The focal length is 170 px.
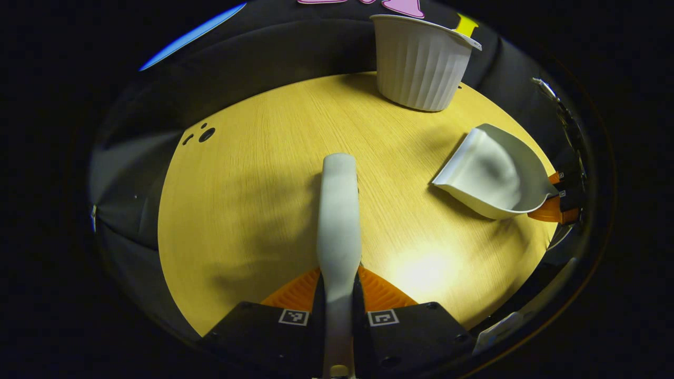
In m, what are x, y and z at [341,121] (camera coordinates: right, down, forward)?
(0.009, -0.144, 0.277)

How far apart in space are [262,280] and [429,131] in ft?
1.212

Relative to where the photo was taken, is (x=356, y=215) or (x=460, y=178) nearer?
(x=356, y=215)

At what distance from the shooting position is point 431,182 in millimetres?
211

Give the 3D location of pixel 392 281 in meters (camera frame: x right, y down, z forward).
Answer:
(0.062, 0.112, 0.155)

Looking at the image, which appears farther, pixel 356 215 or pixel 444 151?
pixel 444 151

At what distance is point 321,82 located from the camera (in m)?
0.365

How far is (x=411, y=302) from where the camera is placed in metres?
0.075

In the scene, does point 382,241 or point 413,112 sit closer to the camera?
point 382,241

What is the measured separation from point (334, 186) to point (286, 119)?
23.2 cm

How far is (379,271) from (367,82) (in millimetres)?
482

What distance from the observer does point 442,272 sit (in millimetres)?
152

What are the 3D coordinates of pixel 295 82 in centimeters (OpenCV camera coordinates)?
(-11.2, -34.3, 35.8)

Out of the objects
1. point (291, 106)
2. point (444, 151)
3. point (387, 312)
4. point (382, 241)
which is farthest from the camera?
point (291, 106)

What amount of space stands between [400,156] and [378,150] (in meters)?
0.035

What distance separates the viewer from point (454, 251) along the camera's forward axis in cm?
16.3

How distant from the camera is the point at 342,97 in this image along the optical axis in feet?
1.053

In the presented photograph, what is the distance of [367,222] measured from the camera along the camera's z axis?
190 millimetres

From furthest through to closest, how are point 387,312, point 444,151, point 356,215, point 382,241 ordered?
point 444,151
point 382,241
point 356,215
point 387,312

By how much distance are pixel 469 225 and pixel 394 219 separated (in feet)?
0.385

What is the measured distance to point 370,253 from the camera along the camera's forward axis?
17.3 centimetres

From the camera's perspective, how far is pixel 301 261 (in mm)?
166

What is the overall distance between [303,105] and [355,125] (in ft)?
0.440
